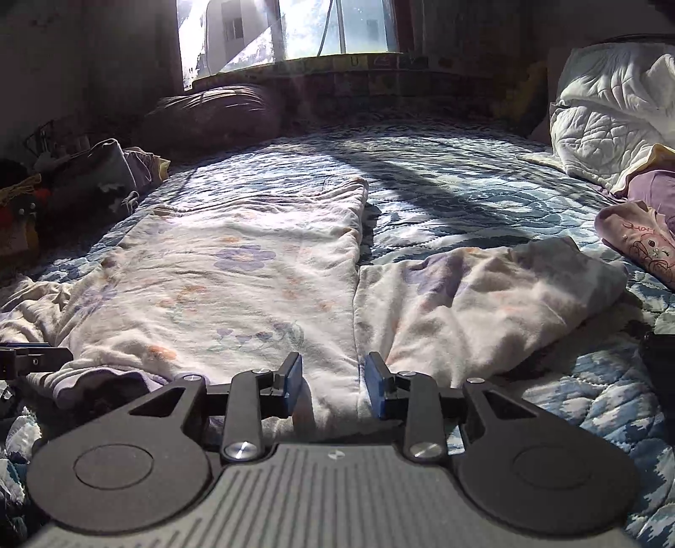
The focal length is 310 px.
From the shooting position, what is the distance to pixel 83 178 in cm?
47.1

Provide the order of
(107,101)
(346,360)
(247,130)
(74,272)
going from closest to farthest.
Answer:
1. (346,360)
2. (74,272)
3. (247,130)
4. (107,101)

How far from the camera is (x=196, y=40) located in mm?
1324

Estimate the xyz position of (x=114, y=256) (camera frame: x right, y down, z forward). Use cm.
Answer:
(-25.2, -3.2, 29.8)

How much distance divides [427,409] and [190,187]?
2.298 ft

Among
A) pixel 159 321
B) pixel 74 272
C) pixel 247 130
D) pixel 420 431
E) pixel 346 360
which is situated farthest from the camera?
pixel 247 130

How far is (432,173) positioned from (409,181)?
68mm

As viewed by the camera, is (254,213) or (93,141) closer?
(254,213)

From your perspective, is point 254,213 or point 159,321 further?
point 254,213

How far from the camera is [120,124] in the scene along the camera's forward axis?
62.15 inches

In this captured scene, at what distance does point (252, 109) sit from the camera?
117.0 centimetres

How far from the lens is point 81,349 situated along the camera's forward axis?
176 mm

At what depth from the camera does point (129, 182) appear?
22.76 inches

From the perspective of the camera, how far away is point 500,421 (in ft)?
0.200

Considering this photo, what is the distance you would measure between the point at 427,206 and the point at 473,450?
1.184ft

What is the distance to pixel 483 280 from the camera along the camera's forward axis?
0.644 feet

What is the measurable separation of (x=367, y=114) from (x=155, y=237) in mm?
1567

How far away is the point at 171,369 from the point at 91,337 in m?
0.101

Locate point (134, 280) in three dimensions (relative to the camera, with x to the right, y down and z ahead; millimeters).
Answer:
(-188, -4, 255)

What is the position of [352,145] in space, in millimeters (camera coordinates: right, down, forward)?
(57, -429, 899)

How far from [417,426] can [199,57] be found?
208.0 cm

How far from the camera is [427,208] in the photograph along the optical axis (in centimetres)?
36.5
